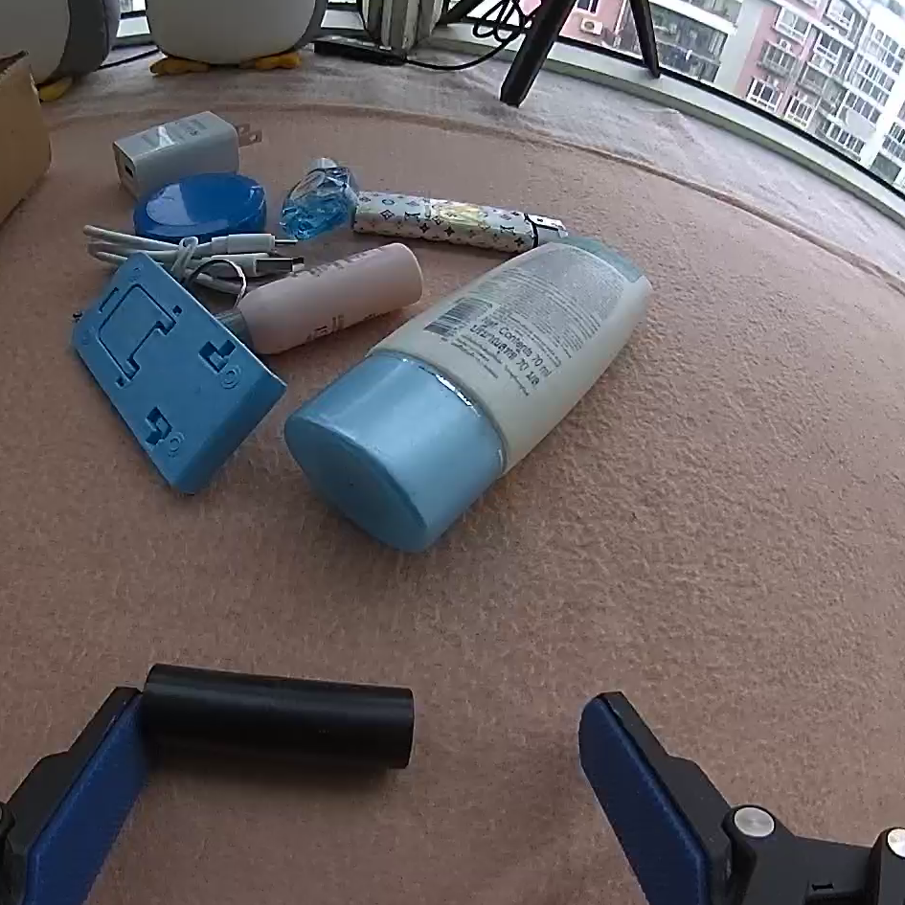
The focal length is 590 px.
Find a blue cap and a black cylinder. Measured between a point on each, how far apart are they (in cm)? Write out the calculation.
Blue cap: pixel (395, 447), depth ≈ 11.7 cm
Black cylinder: pixel (280, 721), depth ≈ 10.3 cm
Offset in the image plane ≈ 5.5 cm
Depth offset = 11.7 − 10.3 = 1.4 cm
Total distance = √(offset in the image plane² + depth offset²) = √(5.5² + 1.4²) = 5.7 cm
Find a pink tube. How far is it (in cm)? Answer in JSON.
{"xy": [328, 294], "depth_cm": 15.5}
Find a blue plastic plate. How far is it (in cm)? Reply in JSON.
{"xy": [172, 368], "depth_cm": 14.1}
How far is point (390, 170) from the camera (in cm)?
22.5
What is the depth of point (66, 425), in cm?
14.8
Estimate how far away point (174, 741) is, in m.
0.104
